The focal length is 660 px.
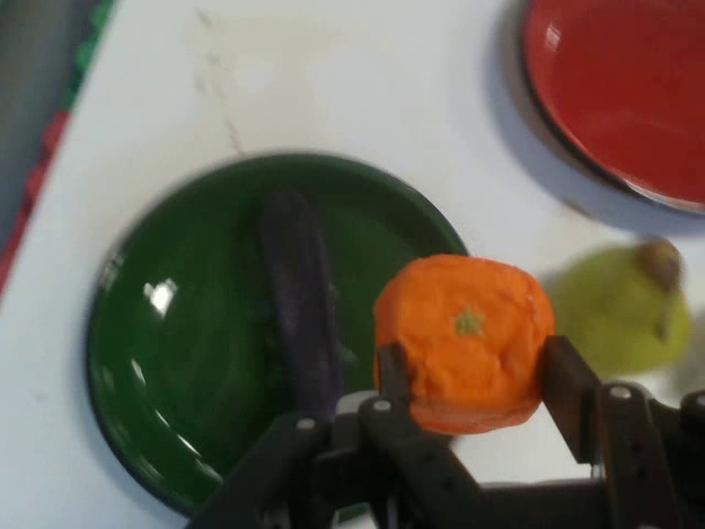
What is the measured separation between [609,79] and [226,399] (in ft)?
1.12

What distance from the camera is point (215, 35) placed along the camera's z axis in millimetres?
460

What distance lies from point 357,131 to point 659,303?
216 millimetres

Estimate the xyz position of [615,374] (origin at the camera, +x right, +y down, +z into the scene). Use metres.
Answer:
(0.143, 0.061, 0.368)

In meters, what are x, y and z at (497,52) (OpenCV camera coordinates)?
(0.103, -0.151, 0.480)

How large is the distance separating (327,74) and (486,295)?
309mm

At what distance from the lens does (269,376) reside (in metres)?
0.38

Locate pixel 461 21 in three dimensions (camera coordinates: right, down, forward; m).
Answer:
(0.078, -0.175, 0.485)

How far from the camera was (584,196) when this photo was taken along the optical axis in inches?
17.67

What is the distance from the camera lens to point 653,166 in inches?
17.78

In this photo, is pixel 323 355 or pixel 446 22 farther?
pixel 446 22

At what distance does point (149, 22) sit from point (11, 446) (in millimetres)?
284

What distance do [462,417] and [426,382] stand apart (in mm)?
13

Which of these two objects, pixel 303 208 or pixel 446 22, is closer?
pixel 303 208

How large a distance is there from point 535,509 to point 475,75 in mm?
408

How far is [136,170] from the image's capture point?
16.72 inches

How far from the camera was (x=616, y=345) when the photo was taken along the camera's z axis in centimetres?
35.7

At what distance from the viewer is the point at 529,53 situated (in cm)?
45.9

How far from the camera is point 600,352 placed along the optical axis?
1.191 feet

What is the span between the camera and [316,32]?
469mm

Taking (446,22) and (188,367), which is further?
(446,22)
